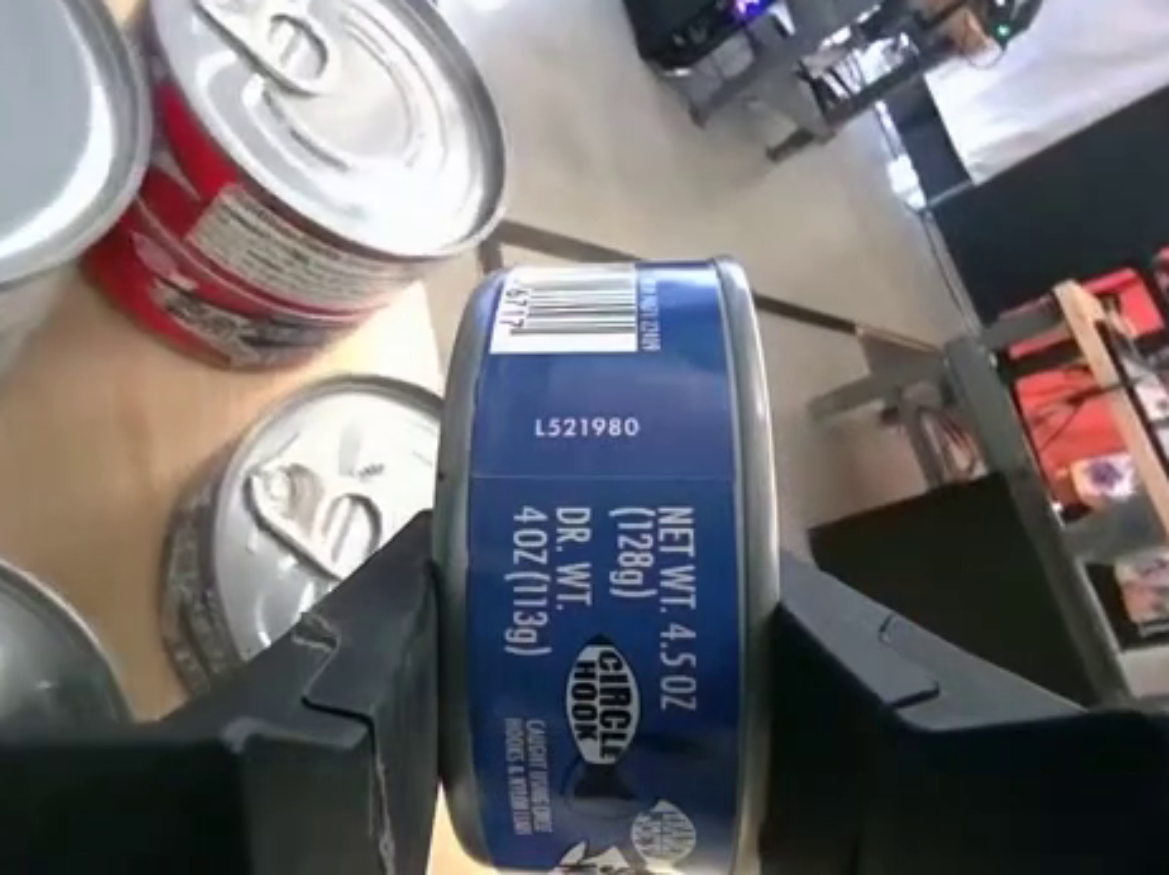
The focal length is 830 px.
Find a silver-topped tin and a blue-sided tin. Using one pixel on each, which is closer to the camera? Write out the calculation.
Silver-topped tin: at (299, 534), depth ≈ 16.4 cm
Blue-sided tin: at (606, 560), depth ≈ 8.0 cm
Compare the depths: 8.0 < 16.4
Closer to the camera: blue-sided tin
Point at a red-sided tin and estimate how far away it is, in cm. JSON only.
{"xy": [299, 152], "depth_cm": 15.9}
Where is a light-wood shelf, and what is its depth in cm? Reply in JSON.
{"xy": [1117, 383], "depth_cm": 217.3}
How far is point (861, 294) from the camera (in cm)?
351.7
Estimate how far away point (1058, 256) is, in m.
4.040
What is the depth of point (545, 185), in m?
2.239
